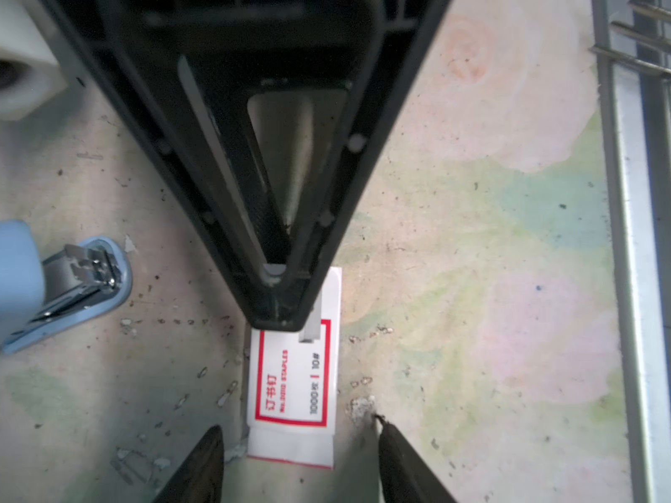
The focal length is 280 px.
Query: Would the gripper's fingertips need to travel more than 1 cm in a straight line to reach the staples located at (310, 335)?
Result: yep
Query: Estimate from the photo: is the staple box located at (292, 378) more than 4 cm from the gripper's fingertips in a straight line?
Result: nope
